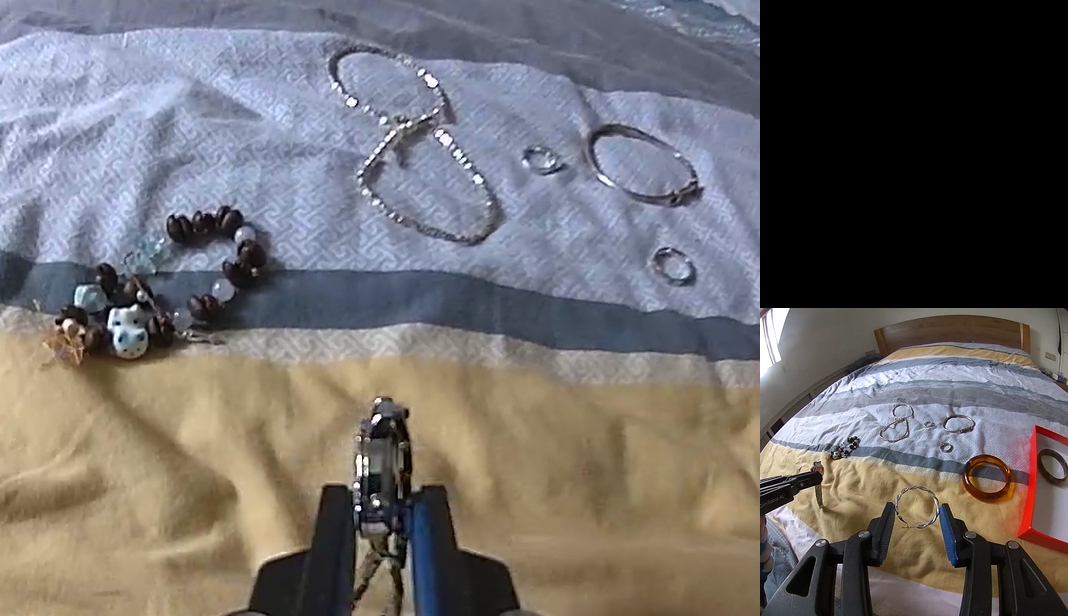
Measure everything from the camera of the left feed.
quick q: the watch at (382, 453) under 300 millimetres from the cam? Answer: yes
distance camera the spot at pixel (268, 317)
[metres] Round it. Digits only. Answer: 0.22
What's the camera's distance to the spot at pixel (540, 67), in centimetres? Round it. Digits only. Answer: 38
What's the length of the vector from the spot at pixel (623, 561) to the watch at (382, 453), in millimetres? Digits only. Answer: 105
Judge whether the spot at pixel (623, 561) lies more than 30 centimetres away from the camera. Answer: no
